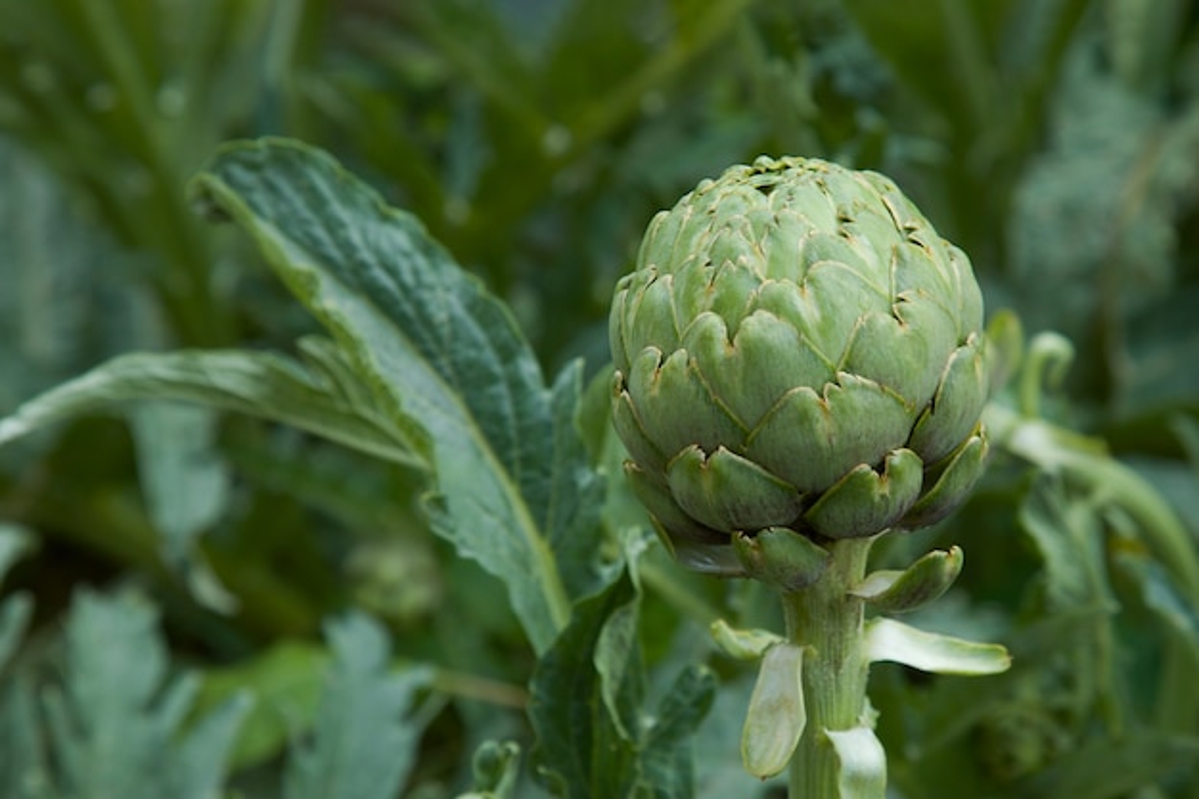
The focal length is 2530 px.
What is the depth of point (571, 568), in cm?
73.6
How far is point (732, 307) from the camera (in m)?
0.583
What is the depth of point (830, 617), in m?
0.631
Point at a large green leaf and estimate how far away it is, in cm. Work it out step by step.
Position in the image: (433, 366)
Opposite edges: (265, 140), (590, 585)
Size in pixels = sqrt((590 - 265)^2 + (585 - 140)^2) = 551 px
True size ≈ 16.1 cm
Depth = focal length * true size / size in pixels = 2530 * 16.1 / 551 = 73.9 cm
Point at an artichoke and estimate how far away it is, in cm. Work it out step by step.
Position in the image: (797, 368)
Opposite edges: (759, 575), (832, 165)
Size in pixels = sqrt((832 - 759)^2 + (575 - 165)^2) = 416 px
True size ≈ 9.8 cm
Depth = focal length * true size / size in pixels = 2530 * 9.8 / 416 = 59.6 cm
